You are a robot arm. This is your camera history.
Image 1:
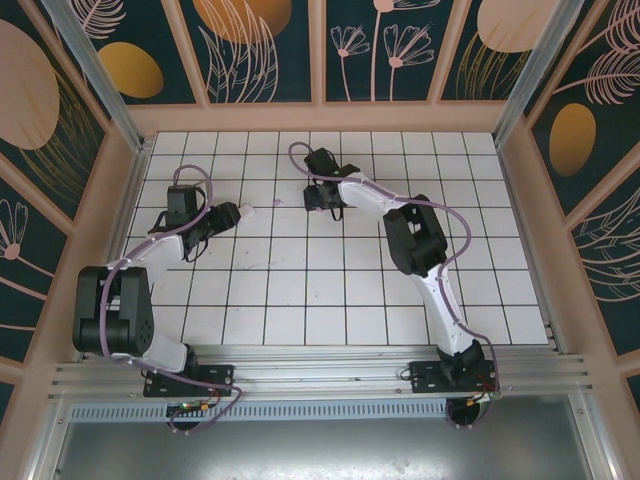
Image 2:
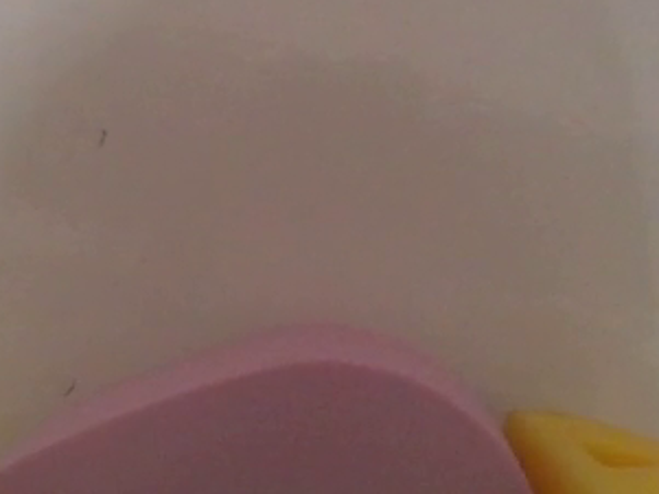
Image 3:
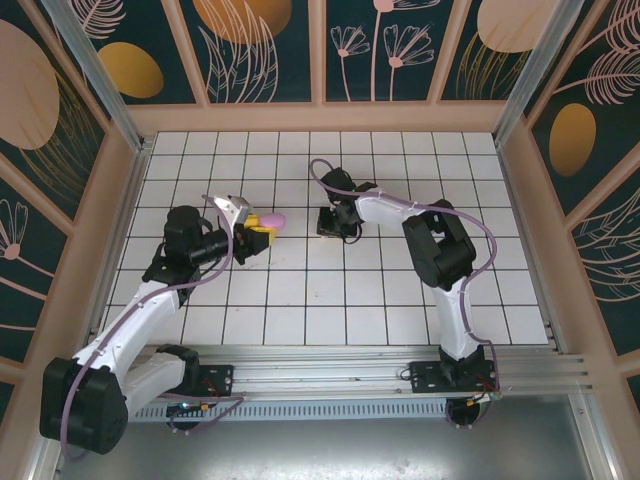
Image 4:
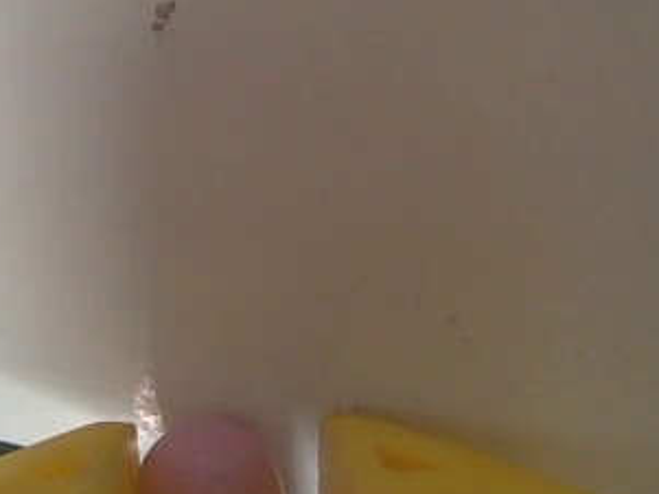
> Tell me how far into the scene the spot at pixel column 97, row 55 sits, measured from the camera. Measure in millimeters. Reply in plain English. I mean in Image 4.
The spot at pixel column 97, row 55 is at a depth of 86 mm.
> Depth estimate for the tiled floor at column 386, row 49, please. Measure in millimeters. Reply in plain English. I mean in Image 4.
The camera is separated from the tiled floor at column 386, row 49 by 80 mm.
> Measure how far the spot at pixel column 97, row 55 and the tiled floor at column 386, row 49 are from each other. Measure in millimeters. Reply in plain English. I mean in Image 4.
The distance from the spot at pixel column 97, row 55 to the tiled floor at column 386, row 49 is 30 mm.
